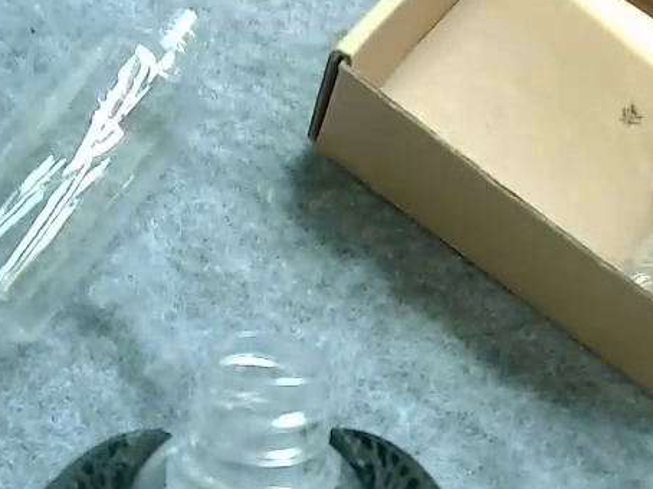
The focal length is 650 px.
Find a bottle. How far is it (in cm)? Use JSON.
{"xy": [5, 239], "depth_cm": 19.4}
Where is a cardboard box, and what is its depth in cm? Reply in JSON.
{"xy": [512, 105], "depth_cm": 23.3}
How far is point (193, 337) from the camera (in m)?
0.190
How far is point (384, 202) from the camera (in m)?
0.213
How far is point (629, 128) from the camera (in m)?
0.236
